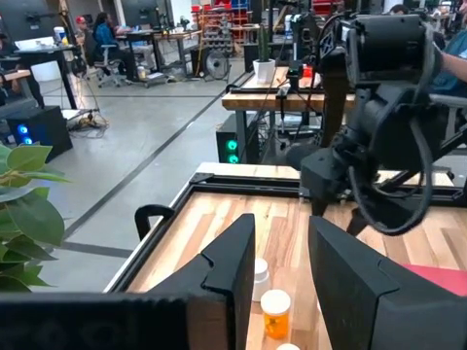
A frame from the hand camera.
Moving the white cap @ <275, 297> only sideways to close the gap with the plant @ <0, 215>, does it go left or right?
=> left
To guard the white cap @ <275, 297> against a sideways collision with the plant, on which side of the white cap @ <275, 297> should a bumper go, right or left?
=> left
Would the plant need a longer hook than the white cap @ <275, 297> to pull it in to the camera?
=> no
